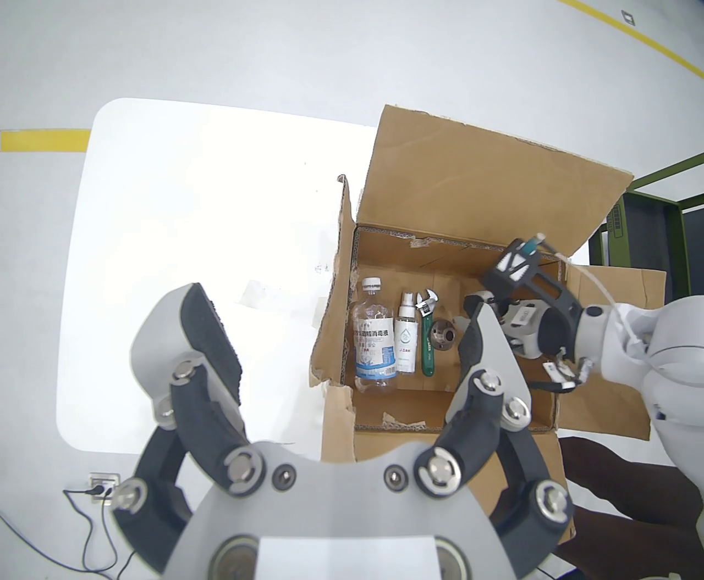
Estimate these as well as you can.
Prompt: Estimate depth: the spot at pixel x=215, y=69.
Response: Judging by eye, the spot at pixel x=215, y=69 is 1060 mm from the camera.

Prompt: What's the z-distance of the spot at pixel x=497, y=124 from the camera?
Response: In this image, the depth of the spot at pixel x=497, y=124 is roughly 1273 mm.

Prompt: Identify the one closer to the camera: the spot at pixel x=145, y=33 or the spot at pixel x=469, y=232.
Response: Between the spot at pixel x=145, y=33 and the spot at pixel x=469, y=232, the one that comes first in depth is the spot at pixel x=469, y=232.

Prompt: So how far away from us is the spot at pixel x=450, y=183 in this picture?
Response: Judging by eye, the spot at pixel x=450, y=183 is 274 mm from the camera.

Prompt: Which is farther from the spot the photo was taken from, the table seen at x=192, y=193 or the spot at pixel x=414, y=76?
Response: Of the table seen at x=192, y=193 and the spot at pixel x=414, y=76, the one farther from the camera is the spot at pixel x=414, y=76.

